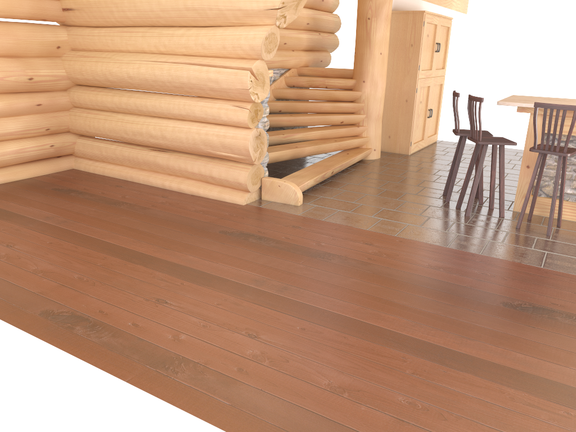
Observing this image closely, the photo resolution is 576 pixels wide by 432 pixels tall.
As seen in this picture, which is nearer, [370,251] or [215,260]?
[215,260]

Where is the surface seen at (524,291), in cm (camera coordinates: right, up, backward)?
(185, -59, -391)

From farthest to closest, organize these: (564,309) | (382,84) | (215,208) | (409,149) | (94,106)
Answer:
(409,149) → (382,84) → (94,106) → (215,208) → (564,309)

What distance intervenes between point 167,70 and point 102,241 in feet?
7.53

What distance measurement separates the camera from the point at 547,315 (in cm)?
356

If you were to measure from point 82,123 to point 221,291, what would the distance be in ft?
14.4

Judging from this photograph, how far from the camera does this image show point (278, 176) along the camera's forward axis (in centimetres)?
716

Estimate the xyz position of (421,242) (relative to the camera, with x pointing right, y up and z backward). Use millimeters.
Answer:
(1302, -255, -4861)

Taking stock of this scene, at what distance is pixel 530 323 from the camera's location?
11.3 ft

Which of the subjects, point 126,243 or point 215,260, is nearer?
point 215,260

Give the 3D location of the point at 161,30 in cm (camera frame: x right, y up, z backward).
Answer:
(-153, 225, -604)

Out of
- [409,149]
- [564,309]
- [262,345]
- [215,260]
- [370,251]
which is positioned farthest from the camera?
[409,149]

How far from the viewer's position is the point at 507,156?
9070 millimetres

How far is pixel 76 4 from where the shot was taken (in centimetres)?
651

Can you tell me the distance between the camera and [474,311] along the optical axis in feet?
11.7

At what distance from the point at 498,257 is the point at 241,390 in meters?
2.91

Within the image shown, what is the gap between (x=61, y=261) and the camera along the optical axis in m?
4.19

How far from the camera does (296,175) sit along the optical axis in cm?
644

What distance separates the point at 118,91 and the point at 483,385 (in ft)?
18.6

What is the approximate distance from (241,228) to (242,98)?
150 centimetres

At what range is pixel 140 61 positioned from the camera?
239 inches

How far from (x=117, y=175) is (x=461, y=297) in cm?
488

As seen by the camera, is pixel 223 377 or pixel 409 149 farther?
pixel 409 149
